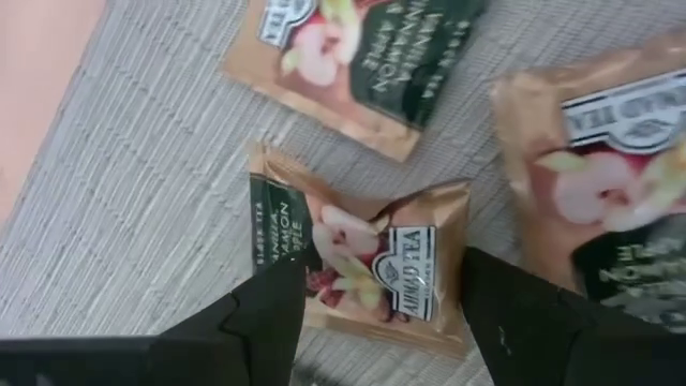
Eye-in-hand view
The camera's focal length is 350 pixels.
please estimate depth for the spot at pixel (90, 32)
Roughly is fine. Answer in a sentence. -> It's 152 millimetres away.
I need to know: is the spot at pixel (495, 56) nearer the camera than the spot at pixel (498, 291) is? -> No
what is distance of the spot at pixel (445, 360) to the camera
Roughly is fine. Tell me briefly. -> About 112 millimetres.
Tell me the distance between the camera and the spot at pixel (601, 301). Roughly is fine. Tell me briefly. -> Maybe 90 millimetres.
